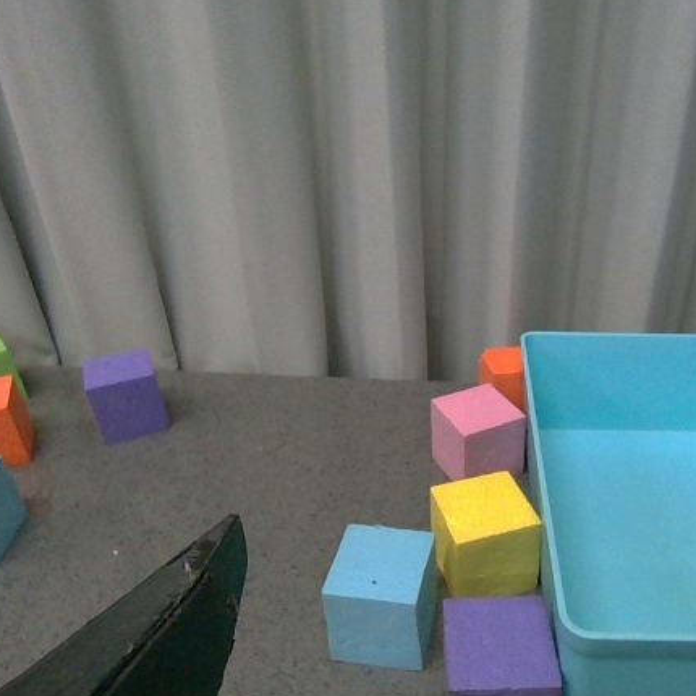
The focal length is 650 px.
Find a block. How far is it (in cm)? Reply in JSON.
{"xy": [381, 583], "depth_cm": 38.3}
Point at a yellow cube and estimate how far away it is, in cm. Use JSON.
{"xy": [484, 522], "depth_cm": 42.3}
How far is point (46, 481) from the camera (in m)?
0.559
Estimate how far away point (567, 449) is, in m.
0.595
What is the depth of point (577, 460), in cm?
58.0
